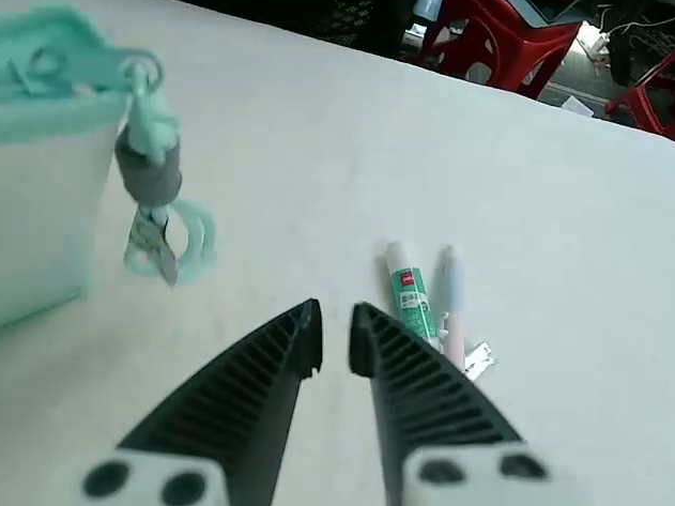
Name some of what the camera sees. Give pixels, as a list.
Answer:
- pouch (43, 209)
- pale pen (454, 293)
- glue stick (411, 295)

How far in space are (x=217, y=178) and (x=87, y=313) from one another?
4.91 inches

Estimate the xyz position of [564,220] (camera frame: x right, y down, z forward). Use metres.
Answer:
(0.195, -0.028, 0.413)

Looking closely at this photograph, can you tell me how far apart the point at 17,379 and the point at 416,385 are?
0.835 ft

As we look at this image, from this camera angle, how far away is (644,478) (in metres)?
0.32

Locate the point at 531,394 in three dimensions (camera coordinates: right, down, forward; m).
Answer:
(0.134, 0.098, 0.332)

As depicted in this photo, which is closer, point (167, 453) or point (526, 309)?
point (167, 453)

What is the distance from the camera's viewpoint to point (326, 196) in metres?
0.36

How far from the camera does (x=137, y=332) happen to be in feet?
0.95

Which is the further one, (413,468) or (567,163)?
(567,163)

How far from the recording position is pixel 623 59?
171.6 cm

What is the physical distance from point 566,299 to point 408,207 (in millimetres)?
143

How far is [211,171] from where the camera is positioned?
352mm

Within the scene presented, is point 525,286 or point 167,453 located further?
point 525,286

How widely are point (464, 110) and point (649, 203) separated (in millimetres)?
195

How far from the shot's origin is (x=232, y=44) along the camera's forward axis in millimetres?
417

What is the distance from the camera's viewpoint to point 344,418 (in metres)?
0.30

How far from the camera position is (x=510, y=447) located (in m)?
0.08
